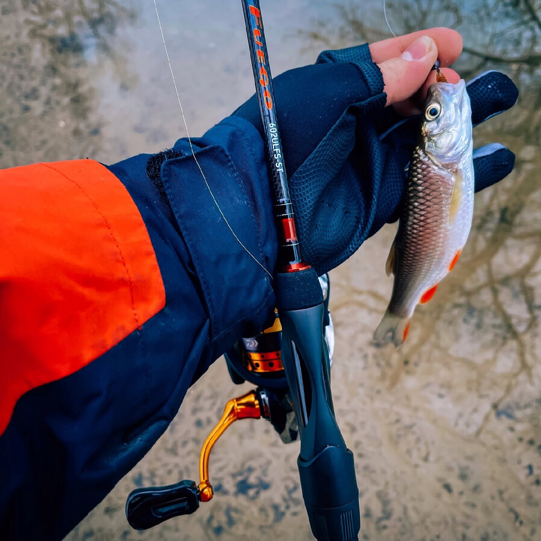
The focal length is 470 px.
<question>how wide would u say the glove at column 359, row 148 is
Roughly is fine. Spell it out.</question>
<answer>Eleven centimetres.</answer>
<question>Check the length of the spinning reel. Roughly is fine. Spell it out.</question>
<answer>Eighteen centimetres.</answer>
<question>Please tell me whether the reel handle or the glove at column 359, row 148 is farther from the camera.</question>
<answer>The glove.</answer>
